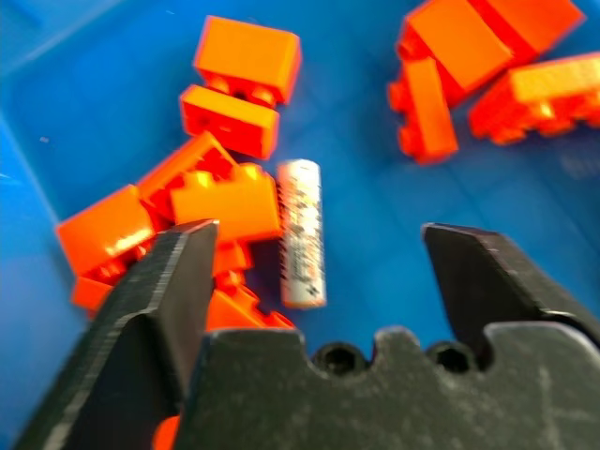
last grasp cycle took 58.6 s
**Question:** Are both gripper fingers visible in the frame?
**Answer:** yes, both are visible

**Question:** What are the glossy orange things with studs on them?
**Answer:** toy building blocks

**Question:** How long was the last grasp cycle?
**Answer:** 58.6 s

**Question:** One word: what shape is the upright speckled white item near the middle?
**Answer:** Cylindrical

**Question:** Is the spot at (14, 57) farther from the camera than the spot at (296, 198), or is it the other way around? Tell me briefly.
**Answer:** The spot at (14, 57) is more distant.

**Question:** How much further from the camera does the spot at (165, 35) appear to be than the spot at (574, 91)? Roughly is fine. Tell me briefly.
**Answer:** By about 0.05 m.

